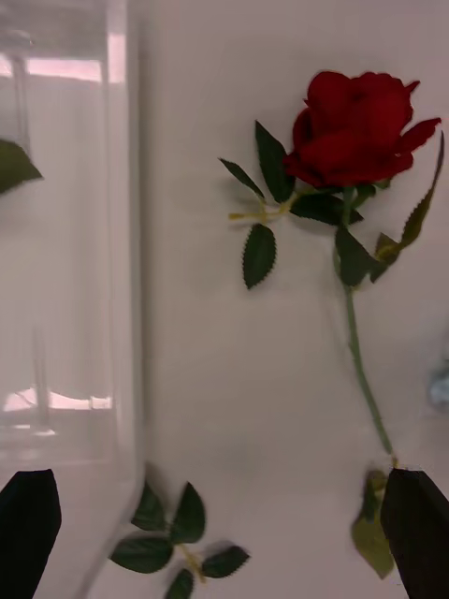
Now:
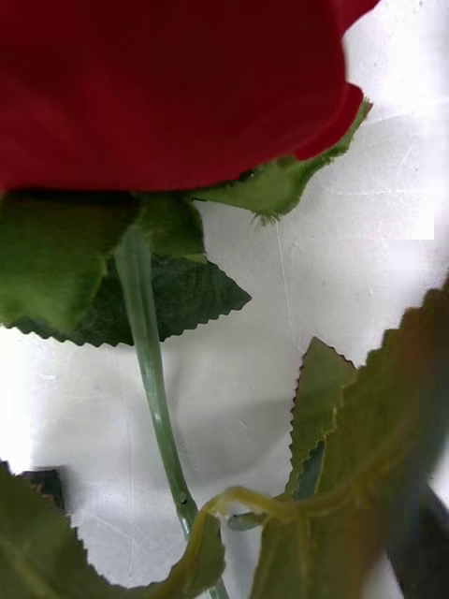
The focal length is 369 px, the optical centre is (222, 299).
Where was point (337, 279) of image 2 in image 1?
[388, 213]
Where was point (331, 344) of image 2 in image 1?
[386, 235]
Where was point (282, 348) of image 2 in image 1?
[371, 237]
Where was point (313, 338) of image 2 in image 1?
[381, 233]
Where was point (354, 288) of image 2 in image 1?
[393, 216]
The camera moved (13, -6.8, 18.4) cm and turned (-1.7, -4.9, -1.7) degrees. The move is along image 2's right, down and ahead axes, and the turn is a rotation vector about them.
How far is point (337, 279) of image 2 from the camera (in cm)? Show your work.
In image 1: (388, 213)
Lens distortion: small
With the camera's turn undone = (388, 213) rotated by (1.7, 4.9, 1.7) degrees = (432, 203)
Disparity in x = 432 - 337 = 95 px
Pixels from centre = 432 - 222 = 210 px
Depth = (focal length * move right - pixels from centre * move ahead) / disparity = (369 * 13 - 210 * 18.4) / 95 = (4797 - 3864) / 95 = 933 / 95 = 9.8 cm
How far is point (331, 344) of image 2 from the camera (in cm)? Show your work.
In image 1: (386, 235)
Lens distortion: small
With the camera's turn undone = (386, 235) rotated by (1.7, 4.9, 1.7) degrees = (429, 226)
Disparity in y = 226 - 344 = -118 px
Pixels from centre = 226 - 299 = -73 px
Depth = (focal length * move down - pixels from centre * move ahead) / disparity = (369 * (-6.8) - (-73) * 18.4) / (-118) = (-2509.2 - (-1343.2)) / (-118) = -1166 / (-118) = 9.9 cm
